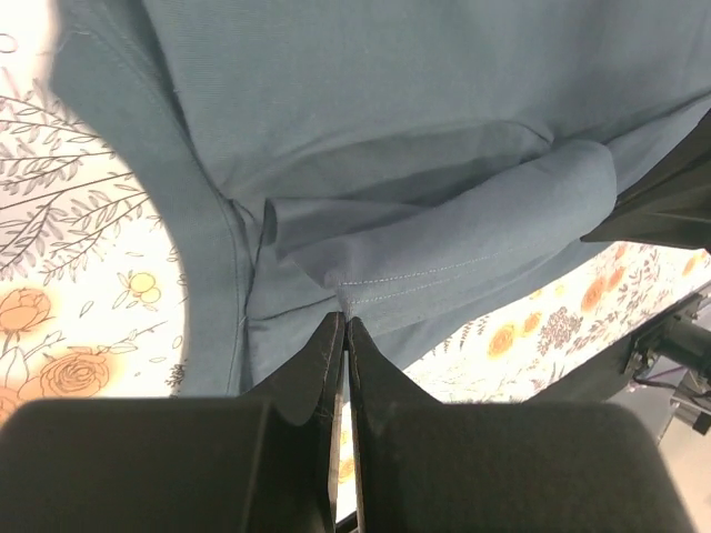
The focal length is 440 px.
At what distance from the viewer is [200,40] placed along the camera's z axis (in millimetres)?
164

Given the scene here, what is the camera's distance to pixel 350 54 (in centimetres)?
20.0

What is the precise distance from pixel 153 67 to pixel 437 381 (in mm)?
299

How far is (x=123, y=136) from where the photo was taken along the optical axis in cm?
16.4

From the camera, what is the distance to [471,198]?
22.9cm

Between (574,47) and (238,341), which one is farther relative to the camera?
(574,47)

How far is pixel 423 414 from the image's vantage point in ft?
0.106

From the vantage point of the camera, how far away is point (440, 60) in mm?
229

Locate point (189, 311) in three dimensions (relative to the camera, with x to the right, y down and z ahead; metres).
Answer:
(-0.075, 0.020, 0.207)

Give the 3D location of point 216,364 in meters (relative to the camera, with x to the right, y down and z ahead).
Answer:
(-0.067, 0.049, 0.224)

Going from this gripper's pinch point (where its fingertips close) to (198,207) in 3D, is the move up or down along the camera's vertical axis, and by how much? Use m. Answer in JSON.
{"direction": "up", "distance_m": 0.046}

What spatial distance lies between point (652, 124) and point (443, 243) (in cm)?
29.1

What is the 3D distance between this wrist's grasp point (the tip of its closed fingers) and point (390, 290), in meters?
0.042

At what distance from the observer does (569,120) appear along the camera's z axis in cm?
30.9

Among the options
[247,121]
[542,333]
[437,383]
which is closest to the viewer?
[247,121]

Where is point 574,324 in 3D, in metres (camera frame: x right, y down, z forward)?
(0.246, 0.059, 0.467)

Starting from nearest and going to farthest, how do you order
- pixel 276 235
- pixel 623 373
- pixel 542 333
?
pixel 276 235
pixel 542 333
pixel 623 373

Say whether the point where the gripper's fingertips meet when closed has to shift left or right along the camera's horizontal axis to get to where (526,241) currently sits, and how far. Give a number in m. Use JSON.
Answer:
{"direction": "right", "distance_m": 0.096}

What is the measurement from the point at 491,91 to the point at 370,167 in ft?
0.302

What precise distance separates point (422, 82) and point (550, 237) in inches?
4.26

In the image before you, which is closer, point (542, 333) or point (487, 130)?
point (487, 130)

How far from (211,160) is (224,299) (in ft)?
0.220

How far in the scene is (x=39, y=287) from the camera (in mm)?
170

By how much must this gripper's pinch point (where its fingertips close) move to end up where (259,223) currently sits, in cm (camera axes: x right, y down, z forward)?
(-4.0, -4.0, 5.7)

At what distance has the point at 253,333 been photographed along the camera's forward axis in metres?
0.223

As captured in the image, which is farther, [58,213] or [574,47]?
[574,47]

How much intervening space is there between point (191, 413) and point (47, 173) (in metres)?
0.163
